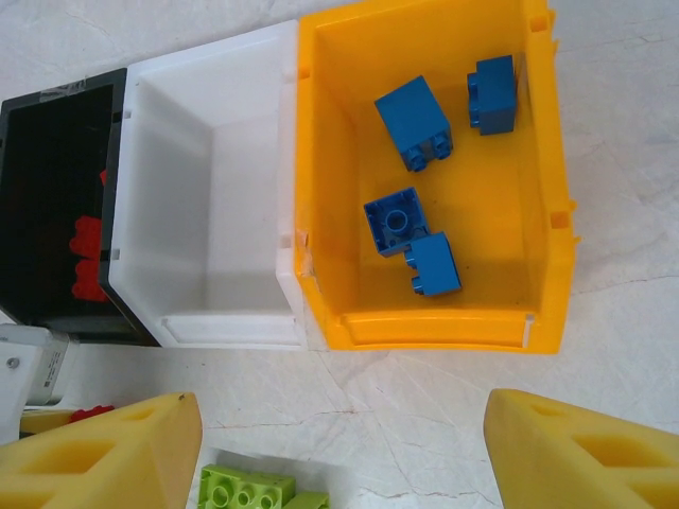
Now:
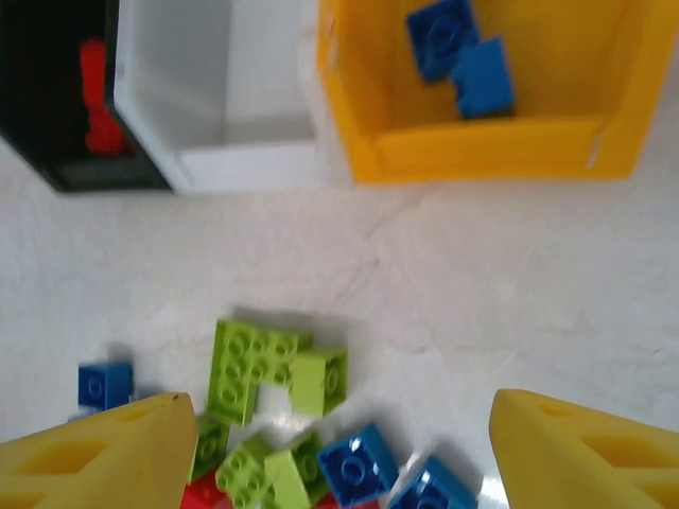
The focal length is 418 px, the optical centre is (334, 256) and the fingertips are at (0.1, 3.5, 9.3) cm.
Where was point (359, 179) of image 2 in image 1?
[332, 347]
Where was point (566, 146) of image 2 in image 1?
[503, 331]
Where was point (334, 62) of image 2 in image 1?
[309, 271]
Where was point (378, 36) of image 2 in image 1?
[343, 228]
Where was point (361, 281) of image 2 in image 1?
[338, 428]
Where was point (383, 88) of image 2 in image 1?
[349, 264]
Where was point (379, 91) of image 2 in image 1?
[346, 269]
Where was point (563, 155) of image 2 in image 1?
[503, 336]
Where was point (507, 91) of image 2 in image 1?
[454, 279]
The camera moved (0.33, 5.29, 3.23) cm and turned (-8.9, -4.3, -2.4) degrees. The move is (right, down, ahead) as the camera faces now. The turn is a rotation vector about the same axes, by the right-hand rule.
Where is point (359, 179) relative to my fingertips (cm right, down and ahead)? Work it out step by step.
In image 1: (332, 347)
Lens distortion: small
Without the rotation = (332, 347) rotated by (8.9, 4.3, 2.4) degrees = (361, 281)
Disparity in y = 281 − 179 = 102 px
Pixels from centre = 281 − 256 = 25 px
Depth = (focal length × move down − pixels from centre × move ahead) / disparity = (418 × 5.29 − 25 × 3.23) / 102 = (2211.22 − 80.75) / 102 = 2130.47 / 102 = 20.9 cm
Right of the camera = (x − centre x) × depth / focal length = (359 − 334) × 20.9 / 418 = 1.2 cm
Down from the camera = (y − centre y) × depth / focal length = (179 − 256) × 20.9 / 418 = -3.9 cm
From the fingertips = (right, down, depth) − fingertips = (1.2, -3.9, 20.9) − (0.1, 3.5, 9.3) = (1.1, -7.4, 11.6) cm
Between the fingers? no
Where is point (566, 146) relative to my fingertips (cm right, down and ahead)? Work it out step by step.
In image 1: (503, 331)
Lens distortion: small
Without the rotation = (503, 331) rotated by (8.9, 4.3, 2.4) degrees = (535, 274)
Disparity in y = 274 − 146 = 128 px
Pixels from centre = 274 − 256 = 18 px
Depth = (focal length × move down − pixels from centre × move ahead) / disparity = (418 × 5.29 − 18 × 3.23) / 128 = (2211.22 − 58.14) / 128 = 2153.08 / 128 = 16.8 cm
Right of the camera = (x − centre x) × depth / focal length = (566 − 334) × 16.8 / 418 = 9.3 cm
Down from the camera = (y − centre y) × depth / focal length = (146 − 256) × 16.8 / 418 = -4.4 cm
From the fingertips = (right, down, depth) − fingertips = (9.3, -4.4, 16.8) − (0.1, 3.5, 9.3) = (9.2, -7.9, 7.5) cm
Between the fingers? no
